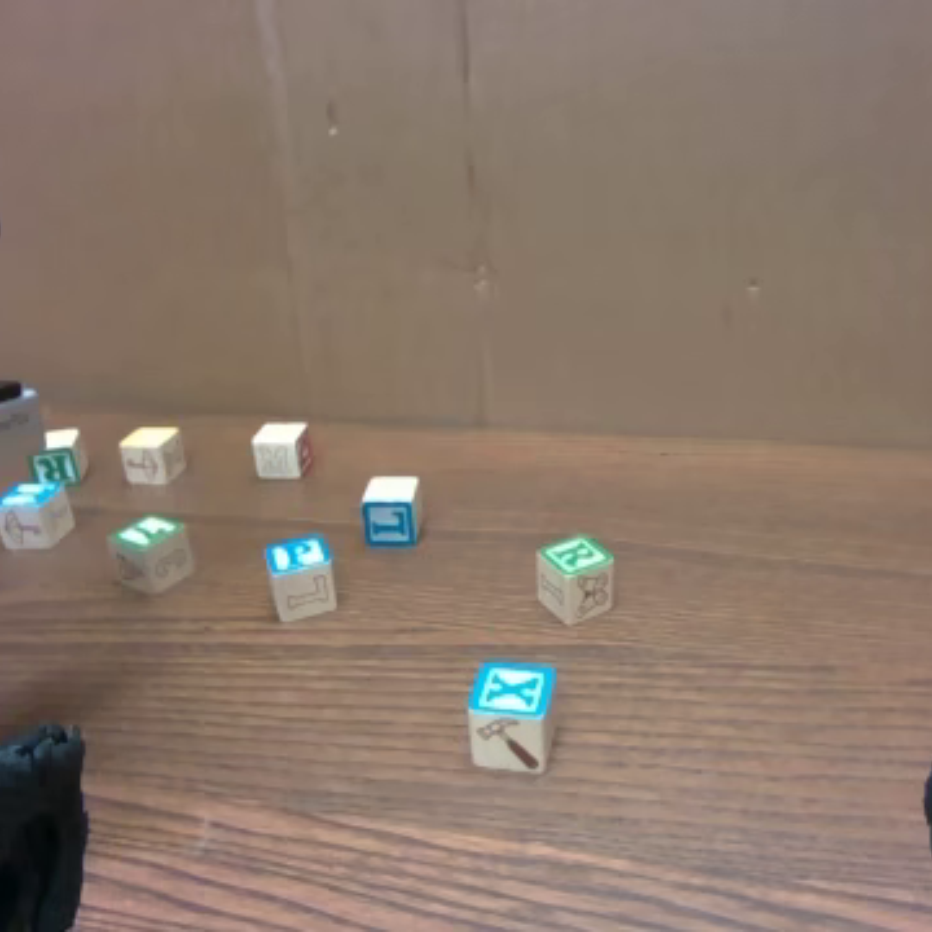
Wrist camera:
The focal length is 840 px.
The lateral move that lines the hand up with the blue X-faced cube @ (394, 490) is 8 centimeters left.
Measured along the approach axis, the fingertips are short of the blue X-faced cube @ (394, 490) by 37 centimeters.
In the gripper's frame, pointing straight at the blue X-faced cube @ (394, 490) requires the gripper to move down.
